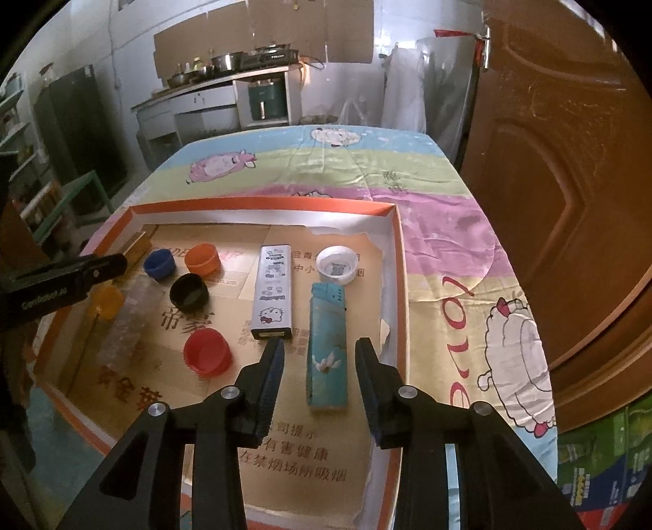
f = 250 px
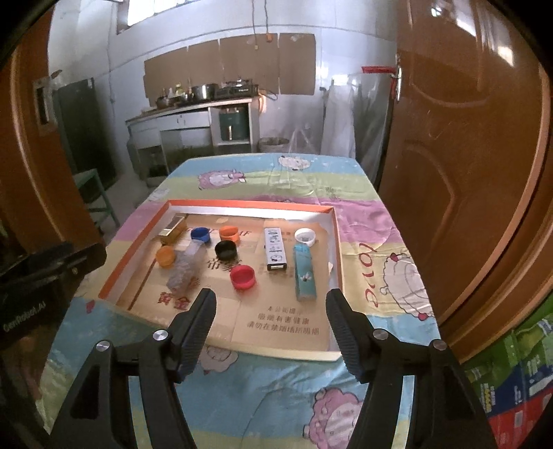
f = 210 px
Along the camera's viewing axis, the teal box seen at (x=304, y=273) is 255mm out.
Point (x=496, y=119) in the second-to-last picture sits 518mm from the camera.
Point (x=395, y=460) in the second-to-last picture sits 88mm from the camera.
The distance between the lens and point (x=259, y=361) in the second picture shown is 187mm.
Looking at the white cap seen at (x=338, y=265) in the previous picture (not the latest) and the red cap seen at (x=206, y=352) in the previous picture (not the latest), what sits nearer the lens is the red cap.
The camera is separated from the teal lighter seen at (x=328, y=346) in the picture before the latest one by 142mm.
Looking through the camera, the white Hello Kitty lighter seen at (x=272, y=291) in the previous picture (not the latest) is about 164mm away.
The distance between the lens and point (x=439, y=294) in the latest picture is 474mm.
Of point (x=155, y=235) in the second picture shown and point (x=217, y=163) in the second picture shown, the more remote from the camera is point (x=217, y=163) in the second picture shown.
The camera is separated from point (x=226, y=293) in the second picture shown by 249mm.
